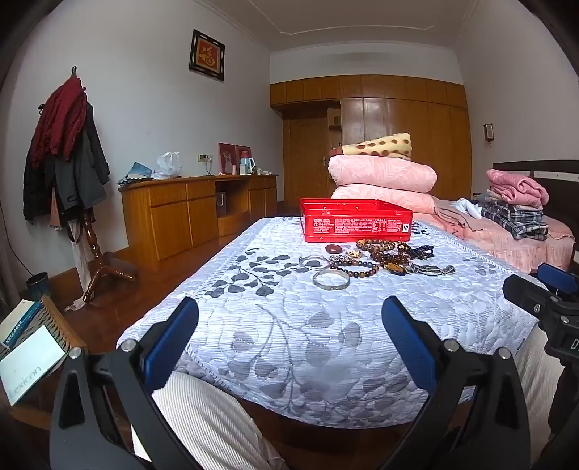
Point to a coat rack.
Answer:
(92, 241)

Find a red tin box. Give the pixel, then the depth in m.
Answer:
(356,220), 0.440 m

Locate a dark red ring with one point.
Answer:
(333, 248)

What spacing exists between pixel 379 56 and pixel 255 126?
8.626ft

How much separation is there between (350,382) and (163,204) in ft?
5.555

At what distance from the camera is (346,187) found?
1.272 meters

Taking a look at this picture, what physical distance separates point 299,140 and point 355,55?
83.12 inches

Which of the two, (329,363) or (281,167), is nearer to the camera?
(329,363)

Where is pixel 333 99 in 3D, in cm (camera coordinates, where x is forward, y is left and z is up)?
(330.6, -72.9, 240.2)

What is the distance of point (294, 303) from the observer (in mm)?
228

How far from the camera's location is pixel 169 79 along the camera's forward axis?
1.641 meters

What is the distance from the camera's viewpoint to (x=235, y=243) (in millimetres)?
457

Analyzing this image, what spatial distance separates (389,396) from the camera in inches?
6.55

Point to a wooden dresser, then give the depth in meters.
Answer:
(195, 209), 1.791 meters

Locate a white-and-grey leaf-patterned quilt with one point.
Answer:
[289, 325]

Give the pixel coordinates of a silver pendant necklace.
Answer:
(428,269)

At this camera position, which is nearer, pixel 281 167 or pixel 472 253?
pixel 472 253

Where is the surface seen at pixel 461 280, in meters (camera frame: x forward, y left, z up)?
(0.250, -0.248, -0.062)

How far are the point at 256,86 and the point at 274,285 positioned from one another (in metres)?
4.006

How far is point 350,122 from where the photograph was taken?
3308 millimetres

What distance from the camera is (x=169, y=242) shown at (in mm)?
1557

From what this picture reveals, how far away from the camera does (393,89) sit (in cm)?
284.8

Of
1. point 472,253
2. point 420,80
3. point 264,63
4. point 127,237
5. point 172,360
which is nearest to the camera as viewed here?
point 172,360
